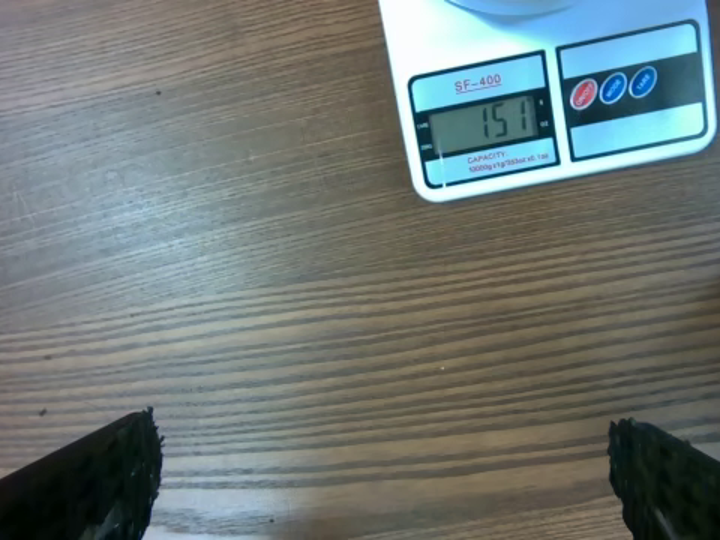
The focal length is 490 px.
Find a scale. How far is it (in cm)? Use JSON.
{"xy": [554, 89], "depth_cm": 23.6}
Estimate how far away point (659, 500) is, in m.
0.08
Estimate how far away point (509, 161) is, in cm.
24.2
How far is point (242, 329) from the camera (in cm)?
27.0
